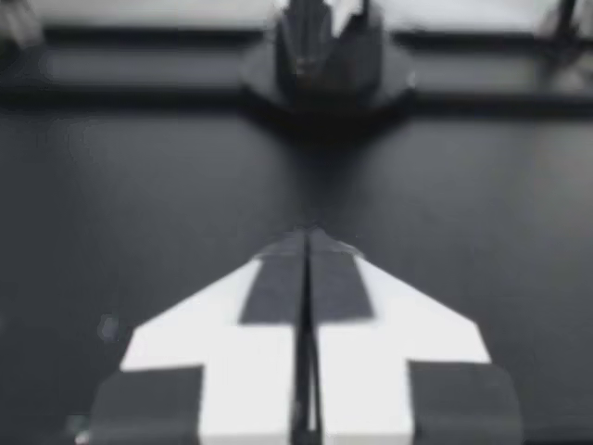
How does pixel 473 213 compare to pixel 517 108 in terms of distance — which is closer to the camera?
pixel 473 213

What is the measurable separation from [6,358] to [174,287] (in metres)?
0.128

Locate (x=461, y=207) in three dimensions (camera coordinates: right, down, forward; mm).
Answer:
(135, -11, 544)

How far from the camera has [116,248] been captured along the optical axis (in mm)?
505

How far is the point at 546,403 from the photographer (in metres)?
0.395

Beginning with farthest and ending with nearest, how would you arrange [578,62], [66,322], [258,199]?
[578,62]
[258,199]
[66,322]

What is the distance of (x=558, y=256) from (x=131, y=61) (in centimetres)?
56.6

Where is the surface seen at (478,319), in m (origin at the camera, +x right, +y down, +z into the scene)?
(0.123, 0.076, 0.446)

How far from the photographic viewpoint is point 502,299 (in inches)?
18.12

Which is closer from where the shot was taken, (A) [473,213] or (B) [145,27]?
(A) [473,213]

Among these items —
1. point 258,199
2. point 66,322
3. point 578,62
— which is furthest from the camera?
point 578,62

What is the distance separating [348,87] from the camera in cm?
64.4

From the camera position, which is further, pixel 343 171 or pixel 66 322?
pixel 343 171

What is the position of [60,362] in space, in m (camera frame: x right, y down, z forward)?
(-0.181, 0.103, 0.420)

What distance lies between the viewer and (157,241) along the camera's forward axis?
51.2cm

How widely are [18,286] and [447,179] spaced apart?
392mm

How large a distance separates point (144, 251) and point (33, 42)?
0.470 metres

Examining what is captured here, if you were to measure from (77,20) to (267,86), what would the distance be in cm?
35.6

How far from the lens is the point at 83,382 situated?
1.343 ft

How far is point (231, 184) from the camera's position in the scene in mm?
570

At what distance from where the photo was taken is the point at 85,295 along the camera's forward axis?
467mm

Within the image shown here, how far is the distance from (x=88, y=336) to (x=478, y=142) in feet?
1.387

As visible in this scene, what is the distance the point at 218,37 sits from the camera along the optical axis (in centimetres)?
80.5
